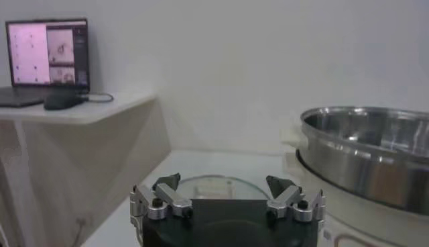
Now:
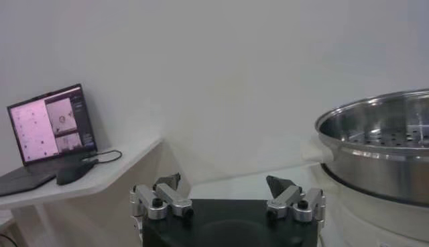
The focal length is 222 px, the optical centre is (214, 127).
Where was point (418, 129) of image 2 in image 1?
[390, 146]
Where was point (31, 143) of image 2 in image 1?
[23, 65]
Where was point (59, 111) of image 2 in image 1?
[59, 41]
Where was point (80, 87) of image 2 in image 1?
[85, 22]
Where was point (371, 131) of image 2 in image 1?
[349, 138]
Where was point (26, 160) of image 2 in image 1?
[15, 81]
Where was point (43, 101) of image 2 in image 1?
[44, 26]
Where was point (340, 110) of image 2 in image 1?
[327, 110]
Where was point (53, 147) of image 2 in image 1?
[46, 76]
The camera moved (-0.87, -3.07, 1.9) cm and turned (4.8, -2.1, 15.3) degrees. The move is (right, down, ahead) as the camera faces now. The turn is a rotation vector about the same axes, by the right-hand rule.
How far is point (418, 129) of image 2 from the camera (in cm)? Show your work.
In image 1: (390, 146)
Lens distortion: small
Without the rotation = (390, 146) rotated by (-4.8, 2.1, -15.3) degrees = (405, 116)
Disparity in x = 405 - 418 = -13 px
Pixels from centre = 405 - 214 = 191 px
Depth = (focal length · move right - pixels from centre · move ahead) / disparity = (222 · (-0.87) - 191 · 1.9) / (-13) = (-193.14 - 362.9) / (-13) = -556.04 / (-13) = 42.8 cm
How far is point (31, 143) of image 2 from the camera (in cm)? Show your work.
In image 1: (23, 65)
Lens distortion: small
Without the rotation = (23, 65) rotated by (-4.8, 2.1, -15.3) degrees = (32, 135)
Disparity in y = 135 - 143 = -8 px, too small to triangulate
Depth ≈ 86.7 cm
